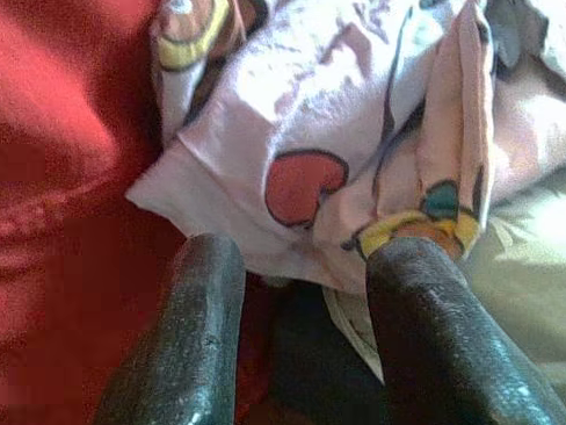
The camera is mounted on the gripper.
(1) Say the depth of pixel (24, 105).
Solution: ~8.1 inches
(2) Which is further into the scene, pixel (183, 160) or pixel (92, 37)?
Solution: pixel (183, 160)
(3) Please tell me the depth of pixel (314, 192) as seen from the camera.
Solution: ~11.8 inches
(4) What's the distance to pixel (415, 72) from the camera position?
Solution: ~11.4 inches
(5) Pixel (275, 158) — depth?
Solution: ~11.2 inches
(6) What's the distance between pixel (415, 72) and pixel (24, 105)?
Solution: ~8.5 inches
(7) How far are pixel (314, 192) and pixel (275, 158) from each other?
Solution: ~1.4 inches
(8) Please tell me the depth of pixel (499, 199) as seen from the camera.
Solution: ~11.3 inches
